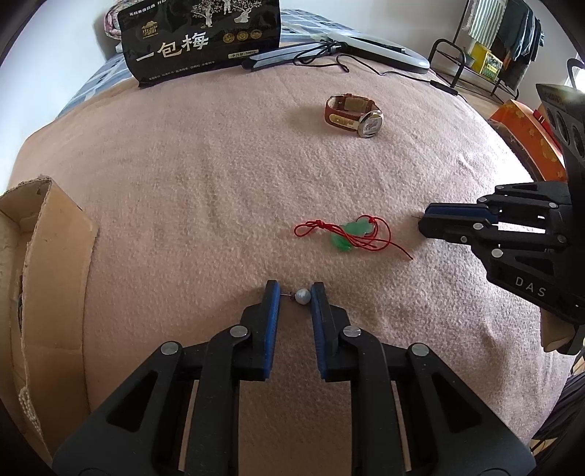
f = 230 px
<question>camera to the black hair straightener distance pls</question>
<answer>277 mm</answer>
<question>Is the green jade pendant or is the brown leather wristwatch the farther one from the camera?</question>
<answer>the brown leather wristwatch</answer>
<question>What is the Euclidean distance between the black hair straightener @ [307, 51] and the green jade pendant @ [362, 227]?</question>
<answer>316 mm</answer>
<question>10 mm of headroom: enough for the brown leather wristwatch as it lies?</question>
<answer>no</answer>
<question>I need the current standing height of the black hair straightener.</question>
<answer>25 mm</answer>
